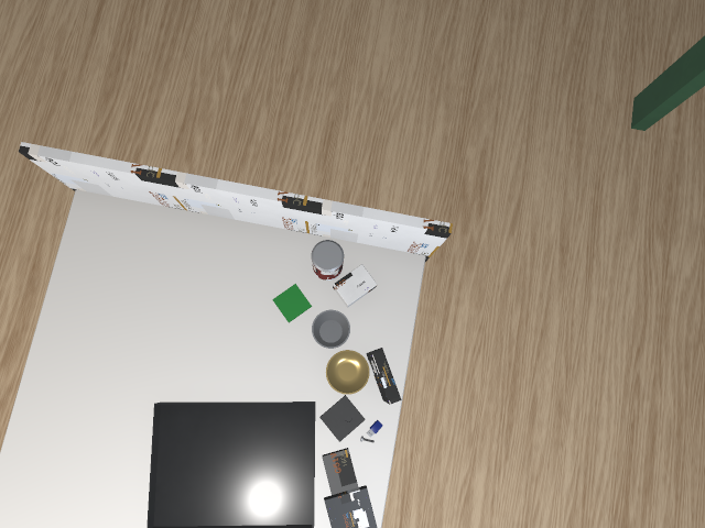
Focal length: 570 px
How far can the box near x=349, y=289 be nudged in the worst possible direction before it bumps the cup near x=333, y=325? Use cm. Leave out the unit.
2.8
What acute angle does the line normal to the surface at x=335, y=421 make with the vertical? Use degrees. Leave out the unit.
0
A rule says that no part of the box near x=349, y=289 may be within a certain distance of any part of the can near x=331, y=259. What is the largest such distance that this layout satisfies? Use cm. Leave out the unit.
1.2
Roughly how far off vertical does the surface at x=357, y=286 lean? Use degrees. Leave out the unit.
90
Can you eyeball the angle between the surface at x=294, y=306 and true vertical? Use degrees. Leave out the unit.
90
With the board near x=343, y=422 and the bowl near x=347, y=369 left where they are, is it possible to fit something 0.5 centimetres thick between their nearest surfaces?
Yes.
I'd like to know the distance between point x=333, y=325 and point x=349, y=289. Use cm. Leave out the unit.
9.0
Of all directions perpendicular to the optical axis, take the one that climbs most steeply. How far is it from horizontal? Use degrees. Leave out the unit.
11
